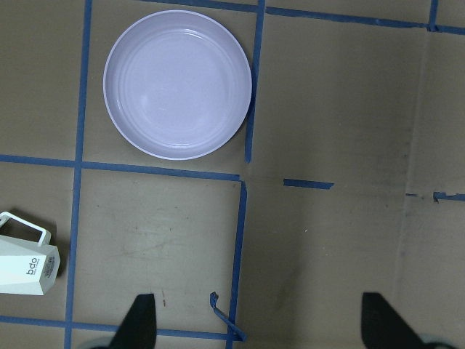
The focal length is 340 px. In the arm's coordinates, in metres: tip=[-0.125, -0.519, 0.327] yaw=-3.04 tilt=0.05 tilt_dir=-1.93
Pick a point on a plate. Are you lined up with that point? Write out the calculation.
Plate: pixel (178, 80)
Going straight down, the gripper lands at: (238, 200)
Offset right in the image ≈ -0.083 m
Offset up in the image ≈ 0.173 m
Image right, in the arm's axes = (cos(yaw), sin(yaw)) = (cos(-3.04), sin(-3.04)) = (-0.995, -0.101)
Image up, in the arm's axes = (-sin(yaw), cos(yaw)) = (0.101, -0.995)
Move = offset right × image right + offset up × image up = -0.083 × (-0.995, -0.101) + 0.173 × (0.101, -0.995) = (0.100, -0.164) m
Goal = tip + move = (-0.125, -0.519) + (0.100, -0.164) = (-0.025, -0.683) m
Distance to move = √(0.100² + (-0.164)²) = 0.192 m
Lined up (within 0.02 m)? 0.192 ≥ 0.02, so no
